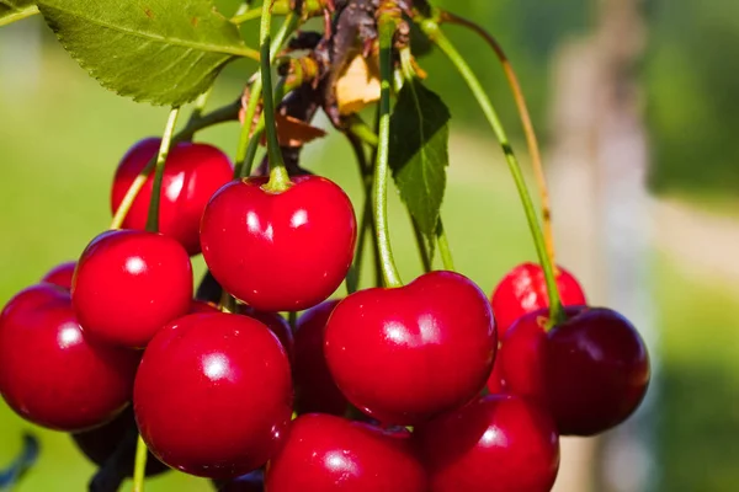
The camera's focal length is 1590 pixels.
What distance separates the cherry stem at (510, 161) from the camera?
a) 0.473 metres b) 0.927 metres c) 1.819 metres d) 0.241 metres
d)

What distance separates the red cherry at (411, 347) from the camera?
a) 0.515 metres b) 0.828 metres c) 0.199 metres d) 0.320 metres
c)

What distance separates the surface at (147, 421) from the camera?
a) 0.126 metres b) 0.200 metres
b)

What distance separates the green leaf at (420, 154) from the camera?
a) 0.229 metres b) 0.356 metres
a)

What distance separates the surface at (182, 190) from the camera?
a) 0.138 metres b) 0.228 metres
b)

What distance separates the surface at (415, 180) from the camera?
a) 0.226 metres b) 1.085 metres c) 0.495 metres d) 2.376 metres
a)

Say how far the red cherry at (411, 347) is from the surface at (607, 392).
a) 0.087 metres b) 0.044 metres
b)

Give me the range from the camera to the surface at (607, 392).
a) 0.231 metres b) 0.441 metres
a)

